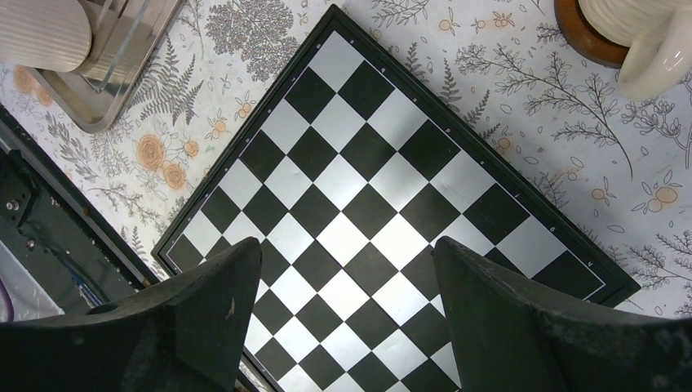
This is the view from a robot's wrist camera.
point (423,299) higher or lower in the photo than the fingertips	lower
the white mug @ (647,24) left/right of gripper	right
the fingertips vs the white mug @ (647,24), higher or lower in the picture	lower
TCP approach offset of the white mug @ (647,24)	13 cm
